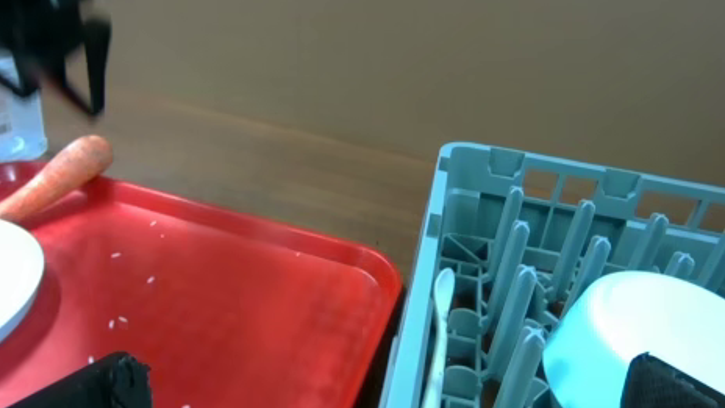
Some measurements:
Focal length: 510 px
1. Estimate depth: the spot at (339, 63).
Approx. 623 mm
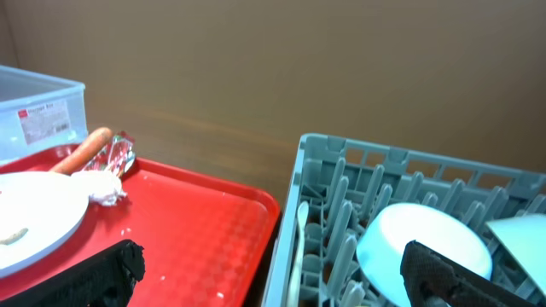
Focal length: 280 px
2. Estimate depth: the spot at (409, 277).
Approx. 90 mm
